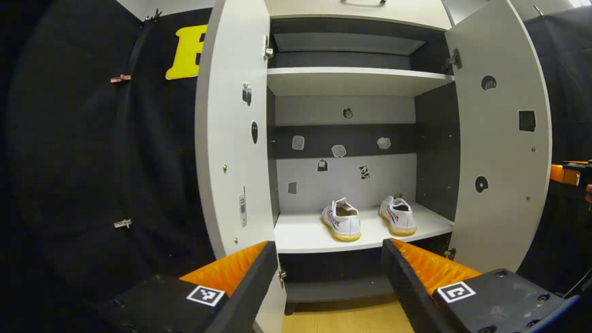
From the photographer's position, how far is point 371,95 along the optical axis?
2.229 ft

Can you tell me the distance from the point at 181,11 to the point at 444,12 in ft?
3.933

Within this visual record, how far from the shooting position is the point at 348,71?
1.402ft

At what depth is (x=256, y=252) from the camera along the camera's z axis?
0.461ft

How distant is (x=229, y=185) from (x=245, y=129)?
10.6cm

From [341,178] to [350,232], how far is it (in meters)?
0.267

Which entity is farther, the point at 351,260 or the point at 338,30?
the point at 351,260

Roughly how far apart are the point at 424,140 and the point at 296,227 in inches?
20.16

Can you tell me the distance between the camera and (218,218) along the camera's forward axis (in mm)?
202

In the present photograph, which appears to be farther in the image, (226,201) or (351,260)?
(351,260)

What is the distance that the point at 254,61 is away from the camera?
33.4 cm

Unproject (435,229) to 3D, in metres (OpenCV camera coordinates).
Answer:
(0.349, 0.200, 0.460)

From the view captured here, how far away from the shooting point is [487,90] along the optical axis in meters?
0.288

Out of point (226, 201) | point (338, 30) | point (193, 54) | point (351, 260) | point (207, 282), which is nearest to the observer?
point (207, 282)

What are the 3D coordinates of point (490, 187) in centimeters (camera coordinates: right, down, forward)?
(39.2, 6.6, 31.4)

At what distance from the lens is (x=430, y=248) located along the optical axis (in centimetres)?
56.1

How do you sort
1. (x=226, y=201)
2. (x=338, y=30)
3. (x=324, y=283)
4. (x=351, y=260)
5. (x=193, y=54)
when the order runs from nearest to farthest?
(x=226, y=201) → (x=338, y=30) → (x=324, y=283) → (x=351, y=260) → (x=193, y=54)

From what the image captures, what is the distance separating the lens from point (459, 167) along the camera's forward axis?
436mm

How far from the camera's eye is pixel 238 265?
0.120m

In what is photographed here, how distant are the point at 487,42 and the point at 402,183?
0.602 meters

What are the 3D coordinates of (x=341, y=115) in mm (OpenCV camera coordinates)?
(150, -193, 696)

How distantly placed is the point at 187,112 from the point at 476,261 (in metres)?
1.123

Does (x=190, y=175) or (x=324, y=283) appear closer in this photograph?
(x=324, y=283)
